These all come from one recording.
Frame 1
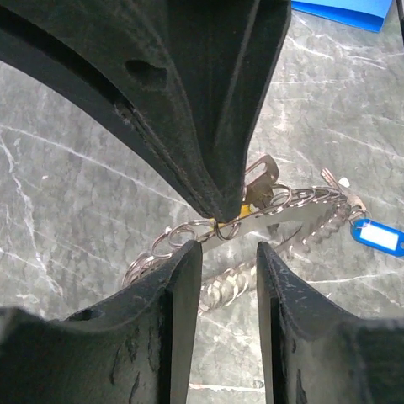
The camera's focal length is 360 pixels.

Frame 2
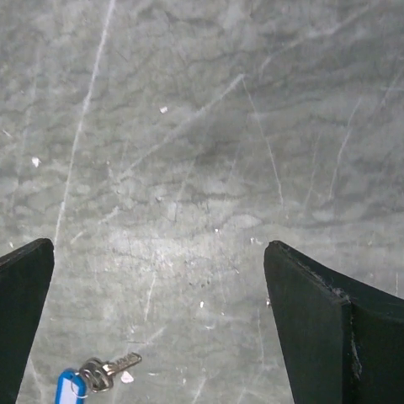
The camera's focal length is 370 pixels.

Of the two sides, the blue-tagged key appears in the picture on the left.
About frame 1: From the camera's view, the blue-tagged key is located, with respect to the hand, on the right.
